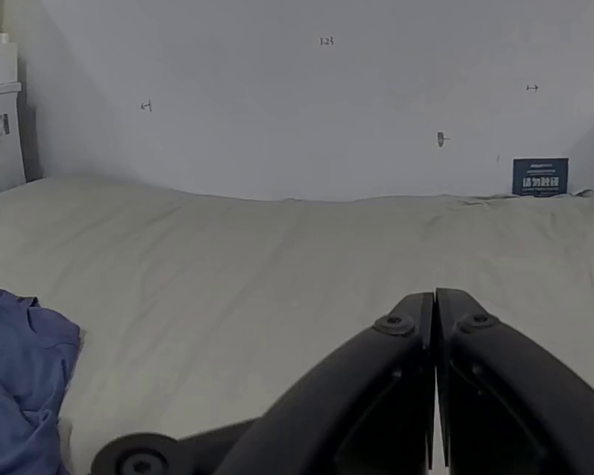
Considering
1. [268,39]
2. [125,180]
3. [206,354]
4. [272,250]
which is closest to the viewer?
[206,354]

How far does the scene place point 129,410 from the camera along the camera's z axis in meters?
0.499

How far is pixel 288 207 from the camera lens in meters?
1.172

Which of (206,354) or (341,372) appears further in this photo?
(206,354)

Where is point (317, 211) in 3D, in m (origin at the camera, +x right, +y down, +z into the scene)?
(0.054, -0.068, 1.121)

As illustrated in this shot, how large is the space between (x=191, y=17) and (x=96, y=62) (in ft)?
1.457

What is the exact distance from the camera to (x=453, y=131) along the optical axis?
1.105 meters

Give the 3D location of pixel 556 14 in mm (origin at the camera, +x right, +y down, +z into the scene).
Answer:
(714, -614, 884)

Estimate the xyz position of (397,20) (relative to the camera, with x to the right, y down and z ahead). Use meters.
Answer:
(0.260, -0.603, 1.031)

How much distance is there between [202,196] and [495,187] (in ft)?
2.918

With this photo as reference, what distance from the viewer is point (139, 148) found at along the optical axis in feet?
4.695

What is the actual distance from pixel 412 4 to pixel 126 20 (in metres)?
0.982

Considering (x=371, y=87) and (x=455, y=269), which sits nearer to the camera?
(x=455, y=269)

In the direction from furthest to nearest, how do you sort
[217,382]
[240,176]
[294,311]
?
[240,176] → [294,311] → [217,382]

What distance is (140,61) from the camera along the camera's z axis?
1316mm

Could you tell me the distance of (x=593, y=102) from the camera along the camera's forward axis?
0.948 meters

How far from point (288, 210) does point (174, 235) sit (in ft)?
1.034

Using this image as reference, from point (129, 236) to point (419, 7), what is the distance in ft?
3.199

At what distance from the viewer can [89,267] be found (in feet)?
2.748

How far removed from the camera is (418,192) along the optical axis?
3.945 ft

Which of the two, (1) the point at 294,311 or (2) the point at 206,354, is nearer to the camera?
(2) the point at 206,354

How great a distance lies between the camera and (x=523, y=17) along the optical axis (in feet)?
3.018

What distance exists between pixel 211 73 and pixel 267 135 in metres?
0.267
